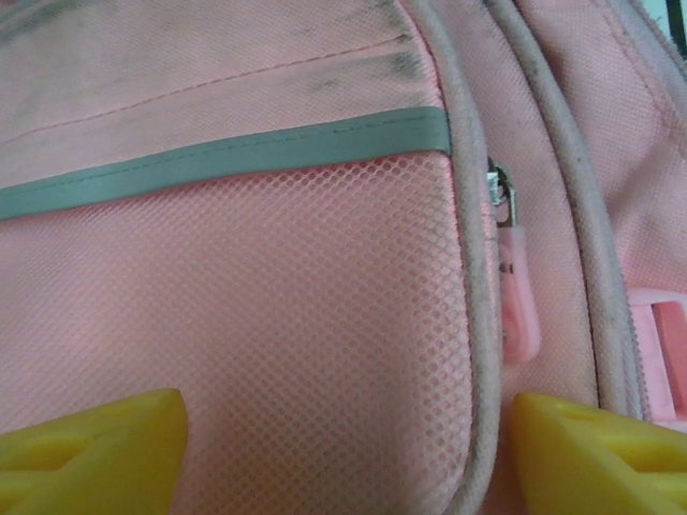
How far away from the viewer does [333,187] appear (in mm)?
98

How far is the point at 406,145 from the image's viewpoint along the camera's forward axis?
0.301ft

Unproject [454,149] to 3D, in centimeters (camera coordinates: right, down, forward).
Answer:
(2.4, -2.3, 8.8)

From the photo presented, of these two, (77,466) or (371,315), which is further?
(371,315)

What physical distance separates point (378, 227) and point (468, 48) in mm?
51

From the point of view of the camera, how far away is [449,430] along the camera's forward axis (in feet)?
0.263

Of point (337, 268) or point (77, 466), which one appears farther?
point (337, 268)

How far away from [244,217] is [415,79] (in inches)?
2.03

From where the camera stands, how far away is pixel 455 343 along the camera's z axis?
82 millimetres

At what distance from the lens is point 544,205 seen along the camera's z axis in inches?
3.65

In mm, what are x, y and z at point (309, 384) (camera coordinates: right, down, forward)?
(-7, 27, 94)

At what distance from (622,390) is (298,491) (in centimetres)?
7.0

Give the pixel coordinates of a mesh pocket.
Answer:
[268, 310]

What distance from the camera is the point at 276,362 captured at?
0.097 metres

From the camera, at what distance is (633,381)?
0.085 metres

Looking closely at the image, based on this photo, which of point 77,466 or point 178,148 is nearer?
point 77,466

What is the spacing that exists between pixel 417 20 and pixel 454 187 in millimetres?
41

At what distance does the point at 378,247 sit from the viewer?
92 mm
